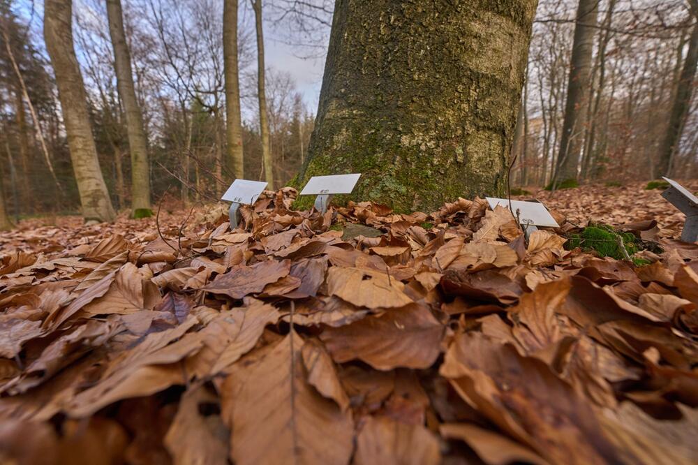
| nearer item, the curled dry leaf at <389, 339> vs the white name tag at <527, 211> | the curled dry leaf |
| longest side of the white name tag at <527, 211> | 9.1 cm |
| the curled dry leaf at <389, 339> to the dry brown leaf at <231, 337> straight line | 10.0 cm |
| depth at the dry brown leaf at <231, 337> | 22.6 cm |
